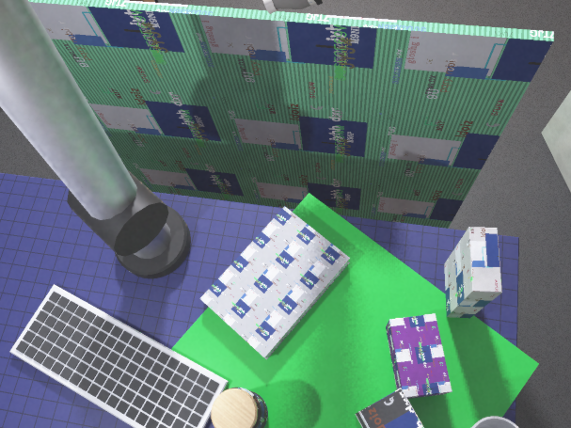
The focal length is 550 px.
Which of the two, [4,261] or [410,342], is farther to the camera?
[4,261]

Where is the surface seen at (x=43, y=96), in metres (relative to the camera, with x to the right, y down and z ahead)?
(-0.235, -0.114, 0.534)

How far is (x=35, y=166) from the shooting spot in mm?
2120

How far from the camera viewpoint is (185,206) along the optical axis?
102.0 cm

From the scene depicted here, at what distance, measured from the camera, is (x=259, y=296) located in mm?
915

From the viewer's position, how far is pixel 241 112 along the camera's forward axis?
1.319m

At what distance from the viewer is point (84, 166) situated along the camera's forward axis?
0.650 meters

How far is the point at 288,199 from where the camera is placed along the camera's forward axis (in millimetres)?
1807

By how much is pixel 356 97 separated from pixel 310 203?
1.019 ft

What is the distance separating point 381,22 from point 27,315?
0.810m

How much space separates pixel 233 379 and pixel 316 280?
0.688ft

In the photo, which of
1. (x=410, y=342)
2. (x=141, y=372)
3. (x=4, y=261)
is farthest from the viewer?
(x=4, y=261)

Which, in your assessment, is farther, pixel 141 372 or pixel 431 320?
pixel 141 372

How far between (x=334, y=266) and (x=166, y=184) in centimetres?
107.5

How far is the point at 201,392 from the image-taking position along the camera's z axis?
0.884 m

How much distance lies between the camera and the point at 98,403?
89.3cm

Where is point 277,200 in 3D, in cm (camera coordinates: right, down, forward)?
(-2.8, -4.4, 183.2)

